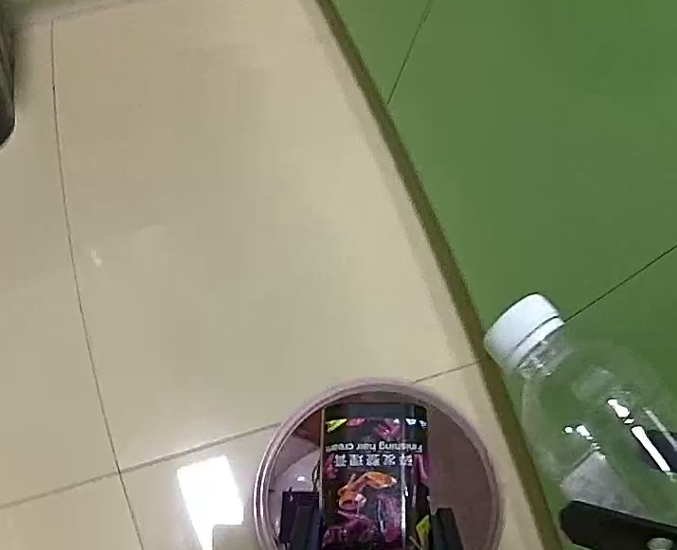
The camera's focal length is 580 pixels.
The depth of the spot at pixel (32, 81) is 0.810 meters.
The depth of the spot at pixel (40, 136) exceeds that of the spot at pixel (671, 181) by 0.399 meters.
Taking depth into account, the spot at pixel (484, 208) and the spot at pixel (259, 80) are 0.438 meters apart.
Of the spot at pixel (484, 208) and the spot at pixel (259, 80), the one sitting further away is the spot at pixel (259, 80).
